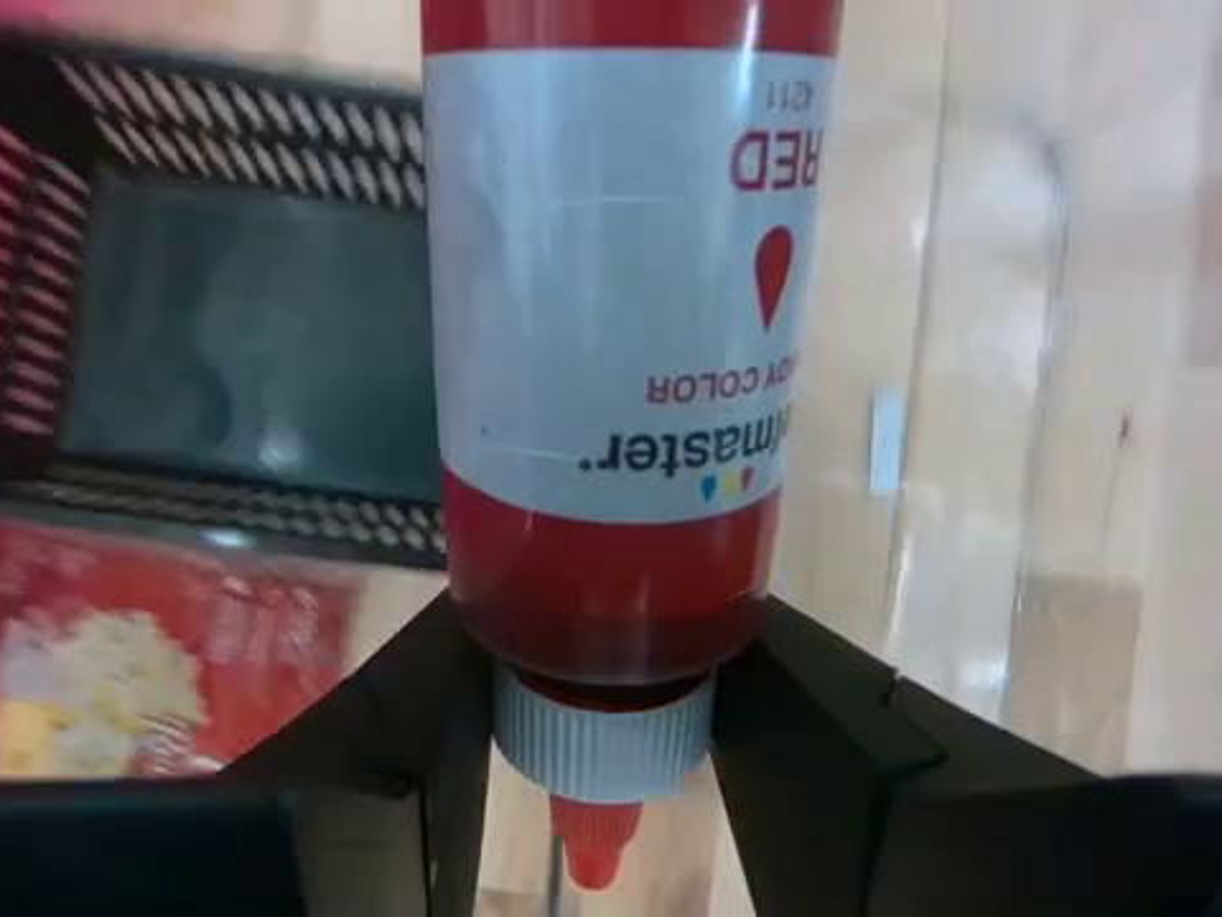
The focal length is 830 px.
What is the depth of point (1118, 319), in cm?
27.8
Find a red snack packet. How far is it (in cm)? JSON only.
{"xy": [151, 650], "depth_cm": 23.0}
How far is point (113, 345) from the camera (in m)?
0.241
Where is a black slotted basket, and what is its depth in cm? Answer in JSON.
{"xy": [174, 365], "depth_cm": 24.3}
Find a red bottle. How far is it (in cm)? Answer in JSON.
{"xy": [627, 113], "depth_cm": 6.0}
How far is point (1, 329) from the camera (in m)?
0.209
